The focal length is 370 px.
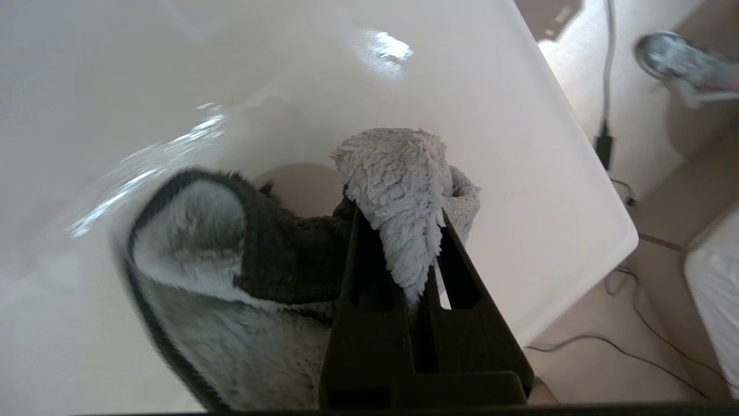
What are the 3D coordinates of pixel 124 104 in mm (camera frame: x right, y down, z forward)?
(-118, -50, 175)

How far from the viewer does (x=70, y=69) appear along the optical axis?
0.168m

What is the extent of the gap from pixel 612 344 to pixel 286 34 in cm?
156.4

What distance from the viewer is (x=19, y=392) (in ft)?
0.634

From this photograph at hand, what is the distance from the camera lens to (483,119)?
0.702 feet

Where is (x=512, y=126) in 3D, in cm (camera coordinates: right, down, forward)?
(8.3, -4.9, 21.8)

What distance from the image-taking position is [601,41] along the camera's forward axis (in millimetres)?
1014

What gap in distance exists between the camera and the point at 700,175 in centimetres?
107.9

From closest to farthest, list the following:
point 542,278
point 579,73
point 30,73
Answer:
1. point 30,73
2. point 542,278
3. point 579,73

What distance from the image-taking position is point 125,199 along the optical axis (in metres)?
0.184

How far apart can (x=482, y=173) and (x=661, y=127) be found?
121.1cm

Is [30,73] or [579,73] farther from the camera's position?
[579,73]

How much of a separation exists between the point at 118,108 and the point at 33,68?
3.6 cm

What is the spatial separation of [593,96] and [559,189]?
1.008 m

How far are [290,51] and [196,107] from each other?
0.054 meters

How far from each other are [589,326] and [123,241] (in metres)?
1.465

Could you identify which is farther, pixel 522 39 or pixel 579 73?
pixel 579 73

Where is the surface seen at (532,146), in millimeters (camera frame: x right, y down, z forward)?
(97, -38, 224)

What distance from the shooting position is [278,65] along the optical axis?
0.605 ft

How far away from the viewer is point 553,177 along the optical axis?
231mm

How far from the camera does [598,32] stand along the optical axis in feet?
3.305

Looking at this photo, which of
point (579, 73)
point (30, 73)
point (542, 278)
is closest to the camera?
point (30, 73)

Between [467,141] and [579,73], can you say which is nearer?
[467,141]
